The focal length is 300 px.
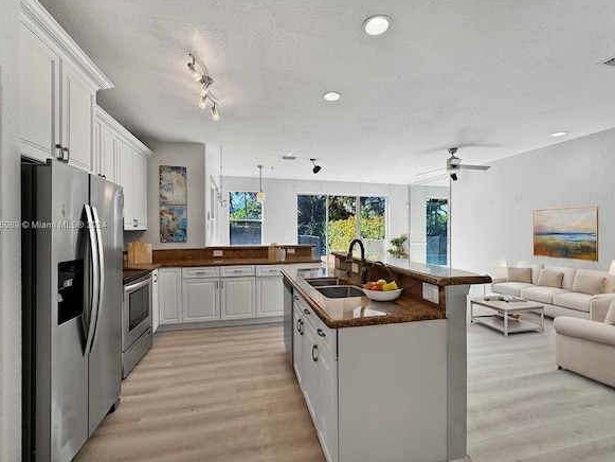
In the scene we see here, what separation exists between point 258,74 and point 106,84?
1242 mm

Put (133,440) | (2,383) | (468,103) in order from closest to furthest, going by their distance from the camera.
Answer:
(2,383) → (133,440) → (468,103)

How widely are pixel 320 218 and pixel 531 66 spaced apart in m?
6.32

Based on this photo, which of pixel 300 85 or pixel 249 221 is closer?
pixel 300 85

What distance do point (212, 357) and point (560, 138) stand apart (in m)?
5.75

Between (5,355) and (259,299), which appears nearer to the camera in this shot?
(5,355)

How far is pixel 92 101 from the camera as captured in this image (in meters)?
2.39

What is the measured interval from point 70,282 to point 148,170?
128 inches

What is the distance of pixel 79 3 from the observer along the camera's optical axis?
175cm

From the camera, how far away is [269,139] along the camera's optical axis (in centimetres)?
448

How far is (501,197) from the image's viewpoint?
19.8 ft

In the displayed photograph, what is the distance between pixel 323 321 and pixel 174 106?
2.85 m

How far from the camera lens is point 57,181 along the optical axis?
1593 millimetres

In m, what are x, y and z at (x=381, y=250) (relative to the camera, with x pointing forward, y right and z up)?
(8.88, 2.17, -0.57)

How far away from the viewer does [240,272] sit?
4501 mm

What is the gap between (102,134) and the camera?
3001mm

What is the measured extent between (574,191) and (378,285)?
4.67 m

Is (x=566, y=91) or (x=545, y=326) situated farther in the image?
(x=545, y=326)

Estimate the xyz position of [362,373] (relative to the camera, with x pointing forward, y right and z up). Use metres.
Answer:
(1.61, 0.29, -0.75)

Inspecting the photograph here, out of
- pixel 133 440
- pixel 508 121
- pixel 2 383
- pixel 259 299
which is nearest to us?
pixel 2 383

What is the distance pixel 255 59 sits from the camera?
2.34 metres

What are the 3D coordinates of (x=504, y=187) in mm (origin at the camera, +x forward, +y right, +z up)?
(5960, 3897, 874)

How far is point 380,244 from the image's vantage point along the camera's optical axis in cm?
890
